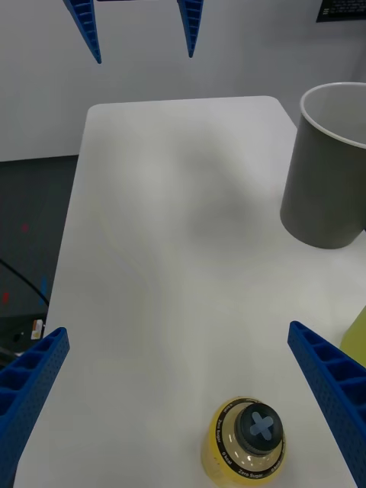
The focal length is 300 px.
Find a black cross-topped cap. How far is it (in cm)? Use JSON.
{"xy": [258, 429], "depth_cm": 20.1}
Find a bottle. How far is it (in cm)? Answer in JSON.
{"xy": [240, 441], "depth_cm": 20.5}
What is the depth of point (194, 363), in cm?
43.3
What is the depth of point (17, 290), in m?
1.467
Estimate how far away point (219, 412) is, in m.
0.249
